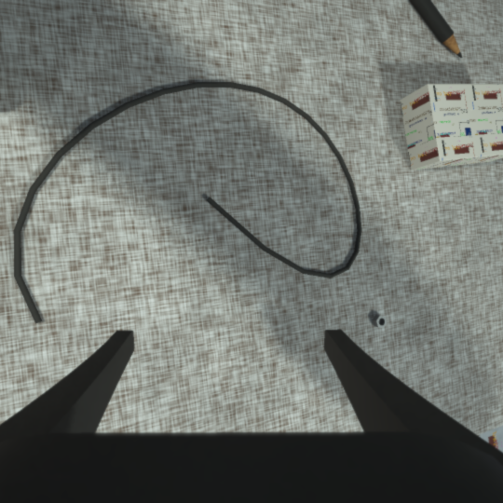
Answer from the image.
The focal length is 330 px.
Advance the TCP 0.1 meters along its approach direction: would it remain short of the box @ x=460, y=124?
Yep.

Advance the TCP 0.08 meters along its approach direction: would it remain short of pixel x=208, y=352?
Yep.

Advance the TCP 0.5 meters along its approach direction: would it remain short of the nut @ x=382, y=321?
Nope.

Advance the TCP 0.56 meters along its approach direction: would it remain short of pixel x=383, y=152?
Nope.

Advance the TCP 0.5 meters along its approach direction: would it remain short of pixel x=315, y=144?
Nope.

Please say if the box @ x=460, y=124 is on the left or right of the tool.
Right.

